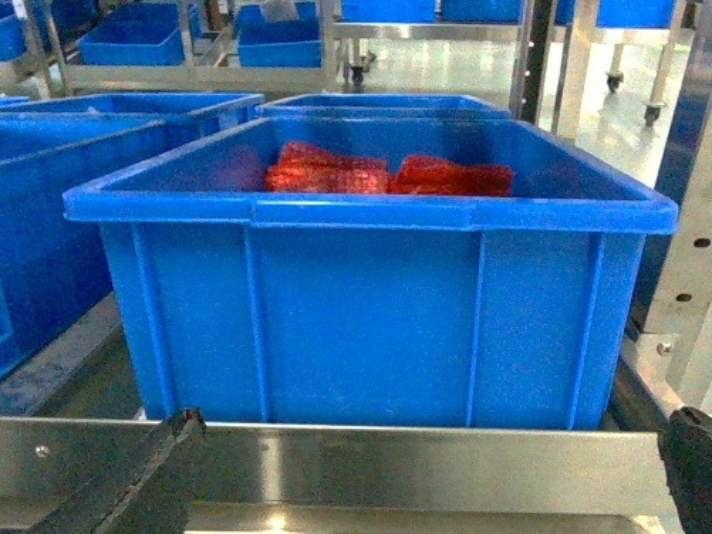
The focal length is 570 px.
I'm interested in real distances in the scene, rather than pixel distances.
Input: Give me the direct distance from the spot at (552, 473) to the spot at (553, 274).
Output: 0.141 metres
Input: Camera-to-spot at (552, 473) range?
Output: 0.371 metres
Input: In terms of depth, which comes first from the camera: the spot at (446, 402) or the spot at (408, 191)?
Output: the spot at (446, 402)
Input: I want to know how far the spot at (681, 382) is from the camera.
Output: 0.526 metres
Input: How far does the camera sit from the spot at (587, 523)?
Output: 0.389 metres
